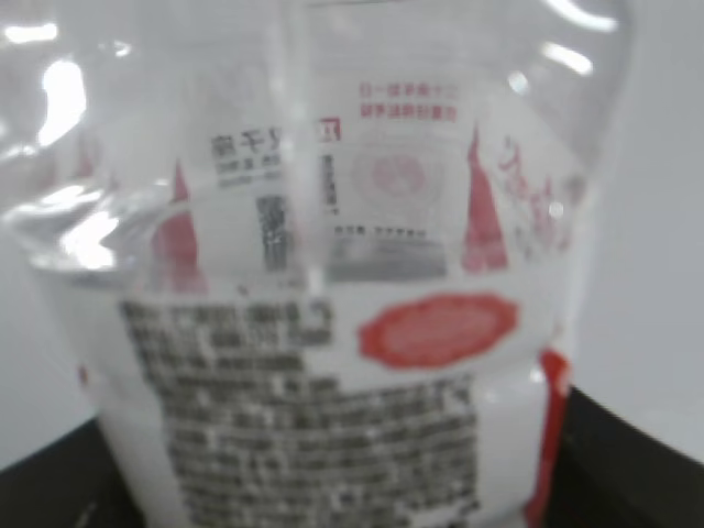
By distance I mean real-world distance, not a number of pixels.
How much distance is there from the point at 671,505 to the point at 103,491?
0.063 metres

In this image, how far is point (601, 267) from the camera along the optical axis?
1.012ft

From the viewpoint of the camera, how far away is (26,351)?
1.056 ft

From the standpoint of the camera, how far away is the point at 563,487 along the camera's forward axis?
67 millimetres

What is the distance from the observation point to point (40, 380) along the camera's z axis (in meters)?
0.318

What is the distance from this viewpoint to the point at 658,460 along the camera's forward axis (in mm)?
68

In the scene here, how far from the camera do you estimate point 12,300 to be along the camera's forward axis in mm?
330

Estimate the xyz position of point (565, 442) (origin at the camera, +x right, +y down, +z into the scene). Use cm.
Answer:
(2.8, 2.7, 7.3)

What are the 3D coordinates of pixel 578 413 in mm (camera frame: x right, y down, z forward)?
(33, 25, 81)

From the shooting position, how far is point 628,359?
30.4cm

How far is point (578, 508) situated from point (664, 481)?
0.035ft

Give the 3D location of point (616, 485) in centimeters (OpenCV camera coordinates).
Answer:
(3.0, 2.8, 6.2)

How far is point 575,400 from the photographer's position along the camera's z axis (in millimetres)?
85

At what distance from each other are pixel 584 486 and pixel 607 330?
270mm

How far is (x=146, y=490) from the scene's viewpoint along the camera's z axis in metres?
0.068
